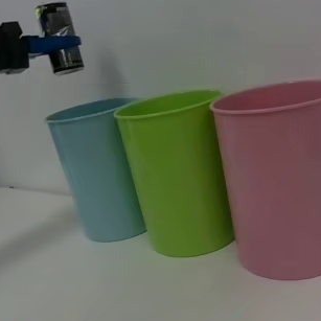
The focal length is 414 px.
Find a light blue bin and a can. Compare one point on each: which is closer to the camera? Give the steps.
Light blue bin: at (99, 166), depth ~ 62.0 cm
Can: at (56, 20), depth ~ 56.1 cm
Compare the depths: 56.1 < 62.0
Answer: can
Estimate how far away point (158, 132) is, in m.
0.503
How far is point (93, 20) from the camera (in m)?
0.670
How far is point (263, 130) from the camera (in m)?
0.411
